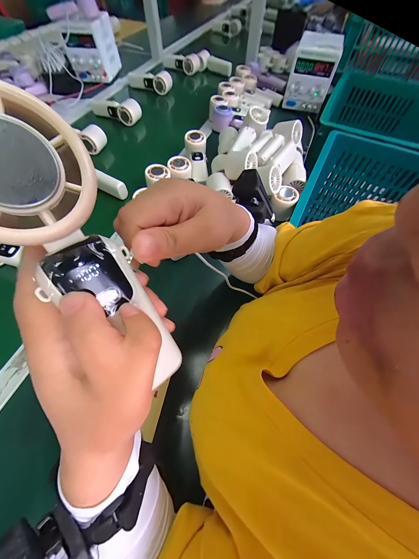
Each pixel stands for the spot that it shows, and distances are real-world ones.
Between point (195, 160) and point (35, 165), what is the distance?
1.688 ft

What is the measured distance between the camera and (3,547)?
0.352 feet

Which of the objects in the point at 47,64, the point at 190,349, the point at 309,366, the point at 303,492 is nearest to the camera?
the point at 303,492

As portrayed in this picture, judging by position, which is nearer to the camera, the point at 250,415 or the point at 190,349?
the point at 250,415

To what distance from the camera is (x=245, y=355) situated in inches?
9.28

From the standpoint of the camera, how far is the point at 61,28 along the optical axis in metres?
0.713

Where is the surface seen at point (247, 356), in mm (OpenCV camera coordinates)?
(43, 87, 233)

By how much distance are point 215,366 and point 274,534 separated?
0.451ft

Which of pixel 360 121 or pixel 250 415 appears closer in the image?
pixel 250 415

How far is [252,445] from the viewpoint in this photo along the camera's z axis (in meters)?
0.169

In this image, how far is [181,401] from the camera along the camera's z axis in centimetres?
40.9

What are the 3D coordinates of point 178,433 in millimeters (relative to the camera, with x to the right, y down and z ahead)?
(-53, 267, 361)

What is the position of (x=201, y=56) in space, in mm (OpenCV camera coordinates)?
(-31, -920, 858)

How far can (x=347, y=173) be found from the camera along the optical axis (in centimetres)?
62.8

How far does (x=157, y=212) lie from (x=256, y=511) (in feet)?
0.697

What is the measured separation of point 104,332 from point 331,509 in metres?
0.165

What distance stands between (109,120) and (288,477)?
3.187 feet

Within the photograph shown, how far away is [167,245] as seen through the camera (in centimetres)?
13.4

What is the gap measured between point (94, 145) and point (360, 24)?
34.06 inches

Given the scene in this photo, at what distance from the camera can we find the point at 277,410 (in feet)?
0.576

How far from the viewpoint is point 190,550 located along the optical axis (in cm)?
16.7

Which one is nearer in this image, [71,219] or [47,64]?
[71,219]

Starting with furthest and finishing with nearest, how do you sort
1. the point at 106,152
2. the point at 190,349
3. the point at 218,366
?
the point at 106,152
the point at 190,349
the point at 218,366
